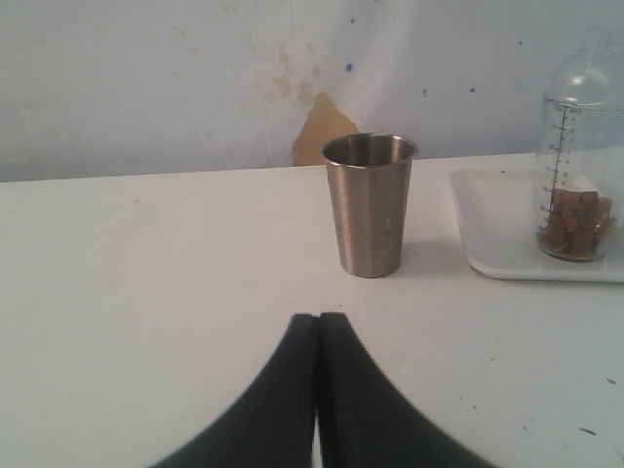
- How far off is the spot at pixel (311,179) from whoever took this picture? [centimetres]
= 69.5
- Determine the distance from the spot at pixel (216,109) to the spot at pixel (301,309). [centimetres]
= 42.0
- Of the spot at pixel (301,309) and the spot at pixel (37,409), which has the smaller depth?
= spot at pixel (37,409)
